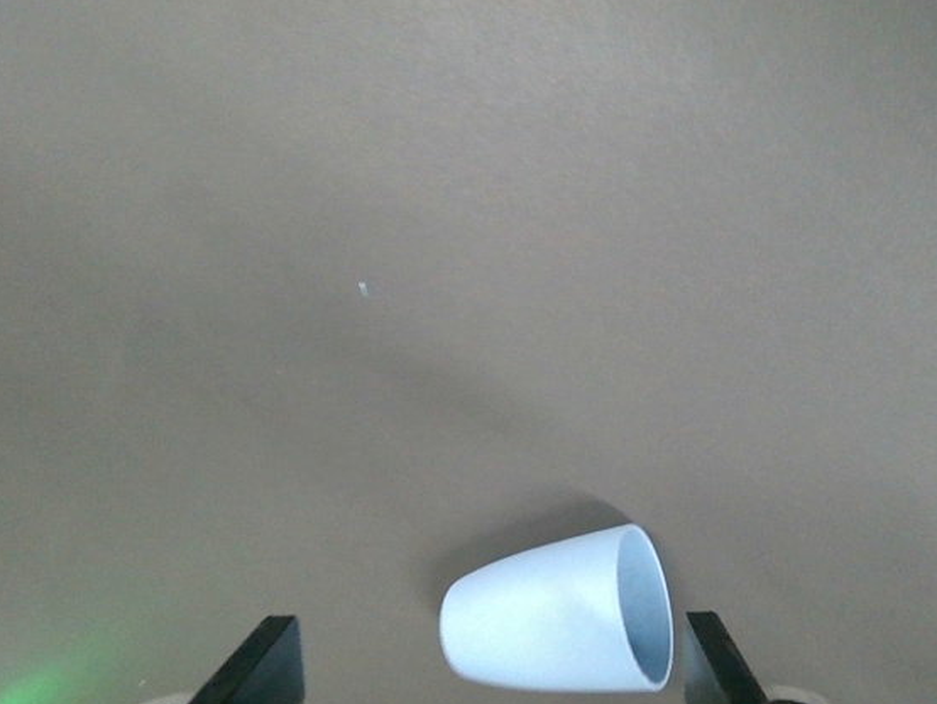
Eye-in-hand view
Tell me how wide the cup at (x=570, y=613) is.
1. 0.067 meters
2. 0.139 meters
1
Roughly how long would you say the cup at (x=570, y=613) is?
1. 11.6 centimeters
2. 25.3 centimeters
1
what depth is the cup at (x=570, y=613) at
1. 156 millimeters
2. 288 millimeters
2
